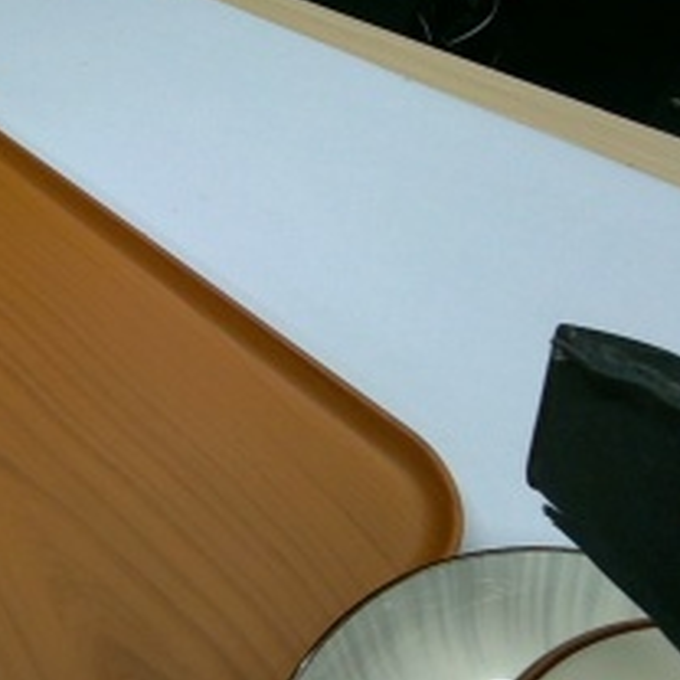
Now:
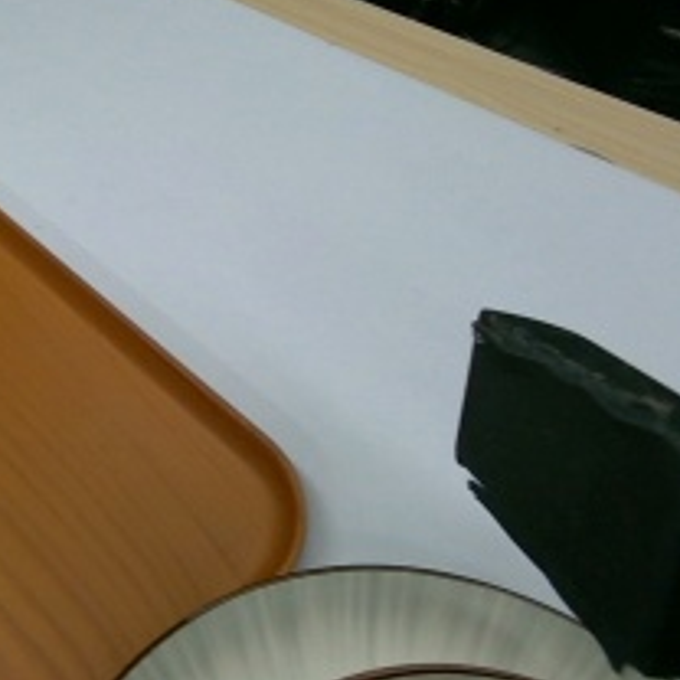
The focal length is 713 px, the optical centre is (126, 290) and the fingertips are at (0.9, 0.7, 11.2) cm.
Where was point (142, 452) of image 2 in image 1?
[281, 445]
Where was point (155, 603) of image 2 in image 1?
[315, 591]
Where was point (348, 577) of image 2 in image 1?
[525, 556]
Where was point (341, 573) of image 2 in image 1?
[517, 553]
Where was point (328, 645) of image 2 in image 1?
[505, 627]
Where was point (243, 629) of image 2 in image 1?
[424, 607]
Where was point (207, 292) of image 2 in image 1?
[321, 294]
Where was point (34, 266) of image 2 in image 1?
[148, 266]
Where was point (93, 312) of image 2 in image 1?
[214, 310]
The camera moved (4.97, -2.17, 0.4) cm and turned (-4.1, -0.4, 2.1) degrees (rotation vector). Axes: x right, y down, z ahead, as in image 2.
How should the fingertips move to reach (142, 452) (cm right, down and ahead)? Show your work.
Same point in image 1: (281, 445)
Lens distortion: small
Corrected for the turn = (281, 445) rotated by (4.1, 0.4, -2.1) degrees = (289, 387)
Shift in x = 289 − 142 = 147 px
Pixels from centre = 289 − 126 = 163 px
Depth = (focal length × move right − pixels from centre × move ahead) ÷ shift = (713 × 4.97 − 163 × 0.4) ÷ 147 = (3543.61 − 65.2) ÷ 147 = 3478.41 ÷ 147 = 23.7 cm
Right of the camera = (x − centre x) × depth ÷ focal length = (142 − 126) × 23.7 ÷ 713 = 0.5 cm
Down from the camera = (y − centre y) × depth ÷ focal length = (452 − 290) × 23.7 ÷ 713 = 5.4 cm
From the fingertips = (right, down, depth) − fingertips = (0.5, 5.4, 23.7) − (0.9, 0.7, 11.2) = (-0.4, 4.7, 12.5) cm
Would closing now pinch that exact spot? no
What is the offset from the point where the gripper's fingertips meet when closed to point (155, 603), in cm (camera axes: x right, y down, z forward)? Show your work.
Same point in image 1: (315, 591)
Lens distortion: small
Corrected for the turn = (315, 591) rotated by (4.1, 0.4, -2.1) degrees = (325, 526)
Shift in x = 325 − 155 = 170 px
Pixels from centre = 325 − 126 = 199 px
Depth = (focal length × move right − pixels from centre × move ahead) ÷ shift = (713 × 4.97 − 199 × 0.4) ÷ 170 = (3543.61 − 79.6) ÷ 170 = 3464.01 ÷ 170 = 20.4 cm
Right of the camera = (x − centre x) × depth ÷ focal length = (155 − 126) × 20.4 ÷ 713 = 0.8 cm
Down from the camera = (y − centre y) × depth ÷ focal length = (603 − 290) × 20.4 ÷ 713 = 9.0 cm
From the fingertips = (right, down, depth) − fingertips = (0.8, 9.0, 20.4) − (0.9, 0.7, 11.2) = (-0.1, 8.3, 9.2) cm
Would closing now pinch that exact spot? no
